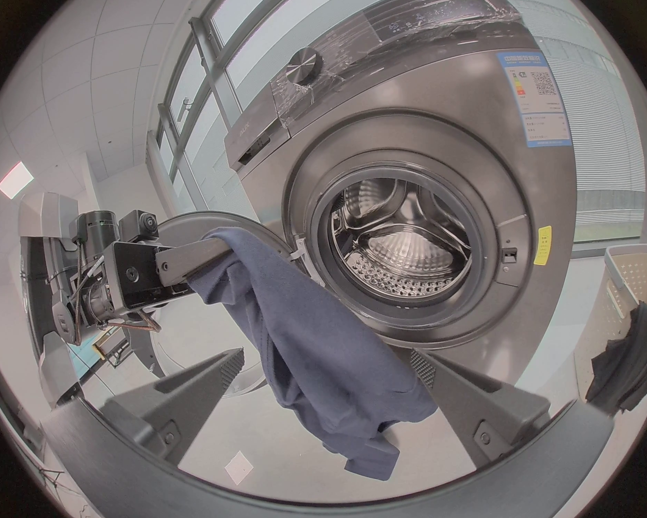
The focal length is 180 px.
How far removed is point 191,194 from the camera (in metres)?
2.14

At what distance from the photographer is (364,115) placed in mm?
191

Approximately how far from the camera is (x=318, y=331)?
117 millimetres

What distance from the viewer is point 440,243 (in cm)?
48.9

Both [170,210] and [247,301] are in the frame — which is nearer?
[247,301]

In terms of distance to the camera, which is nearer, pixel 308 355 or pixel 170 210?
pixel 308 355

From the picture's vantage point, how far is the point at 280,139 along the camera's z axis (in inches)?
10.82

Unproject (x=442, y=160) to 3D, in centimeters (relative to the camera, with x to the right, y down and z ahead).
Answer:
(14.4, -11.9, 17.6)

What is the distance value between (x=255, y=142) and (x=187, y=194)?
305.4 cm

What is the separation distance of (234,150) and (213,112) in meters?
1.77

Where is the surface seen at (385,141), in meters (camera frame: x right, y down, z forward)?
(0.081, -0.152, 0.201)

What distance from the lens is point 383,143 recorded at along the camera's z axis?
0.20m

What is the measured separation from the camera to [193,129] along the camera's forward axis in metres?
1.59

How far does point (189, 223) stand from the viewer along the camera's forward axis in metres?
0.28

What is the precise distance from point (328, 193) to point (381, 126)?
0.13 m

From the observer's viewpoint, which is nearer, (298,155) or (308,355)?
(308,355)

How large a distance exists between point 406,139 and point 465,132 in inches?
2.78

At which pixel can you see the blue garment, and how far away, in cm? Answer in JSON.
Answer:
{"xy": [316, 340], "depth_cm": 11.5}
